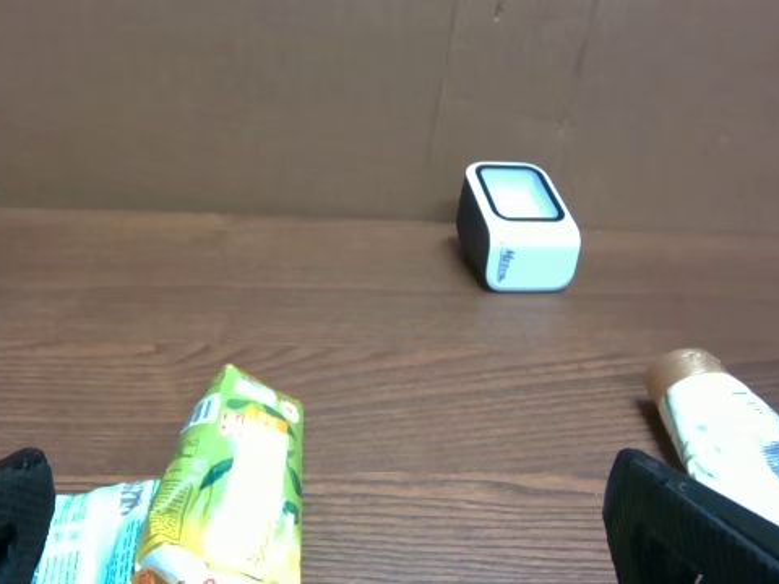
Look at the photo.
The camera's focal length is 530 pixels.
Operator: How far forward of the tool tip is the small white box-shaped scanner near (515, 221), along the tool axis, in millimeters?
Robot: About 393 millimeters
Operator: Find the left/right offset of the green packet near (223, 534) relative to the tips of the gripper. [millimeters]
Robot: Left 40 millimeters
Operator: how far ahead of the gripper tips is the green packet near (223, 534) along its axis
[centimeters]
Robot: About 8.4 centimeters
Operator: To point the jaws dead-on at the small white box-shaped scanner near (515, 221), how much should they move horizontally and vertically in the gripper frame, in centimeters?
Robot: Right 17.9 centimeters, down 8.1 centimeters
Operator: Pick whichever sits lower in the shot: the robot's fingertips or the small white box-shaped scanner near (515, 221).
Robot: The robot's fingertips
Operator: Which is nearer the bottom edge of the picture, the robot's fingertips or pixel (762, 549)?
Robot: Pixel (762, 549)
